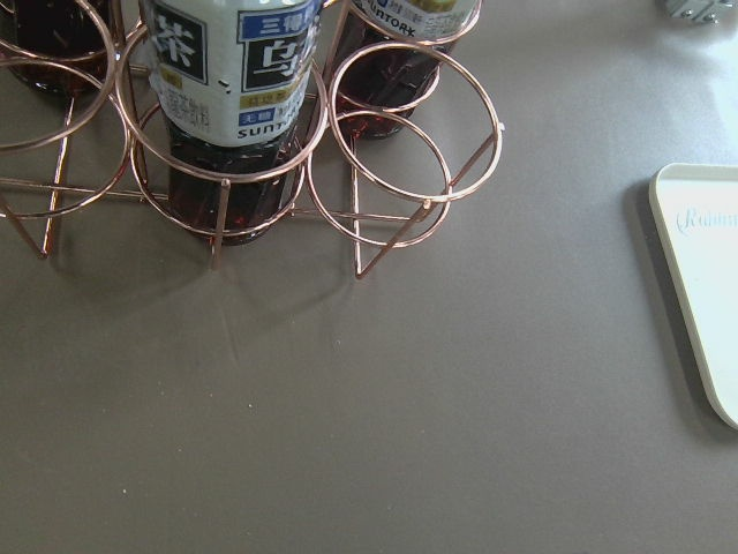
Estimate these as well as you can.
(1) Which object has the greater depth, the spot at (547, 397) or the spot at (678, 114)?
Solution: The spot at (678, 114), it's more distant.
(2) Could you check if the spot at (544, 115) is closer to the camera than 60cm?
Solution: yes
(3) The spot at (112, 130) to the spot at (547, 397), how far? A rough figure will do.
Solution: Looks like 33cm.
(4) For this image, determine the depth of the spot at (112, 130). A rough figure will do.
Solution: 33cm or so.
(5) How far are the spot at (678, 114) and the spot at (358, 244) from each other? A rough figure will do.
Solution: Close to 35cm.
